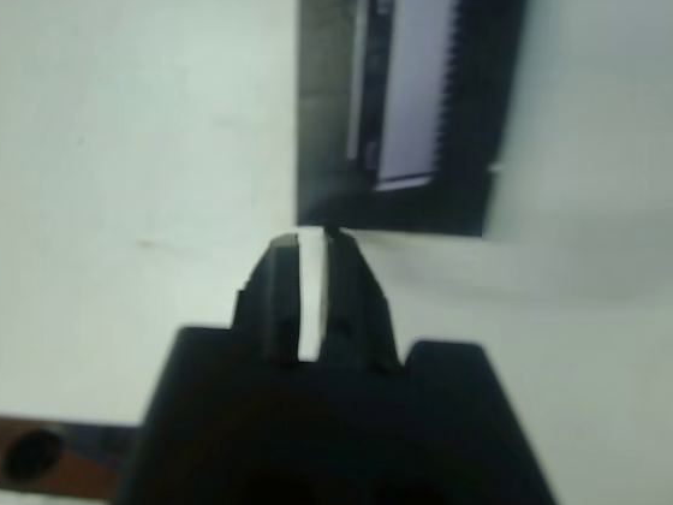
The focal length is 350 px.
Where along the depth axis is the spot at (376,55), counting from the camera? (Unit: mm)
Approximately 105 millimetres.
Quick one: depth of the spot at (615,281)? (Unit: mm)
Close to 113 millimetres.
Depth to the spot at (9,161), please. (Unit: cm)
Approximately 14.4 centimetres.
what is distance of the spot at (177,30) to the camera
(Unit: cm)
11.8 centimetres, roughly.
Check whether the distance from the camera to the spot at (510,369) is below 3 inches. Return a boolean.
false
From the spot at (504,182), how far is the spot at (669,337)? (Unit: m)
Best guess: 0.071 metres.
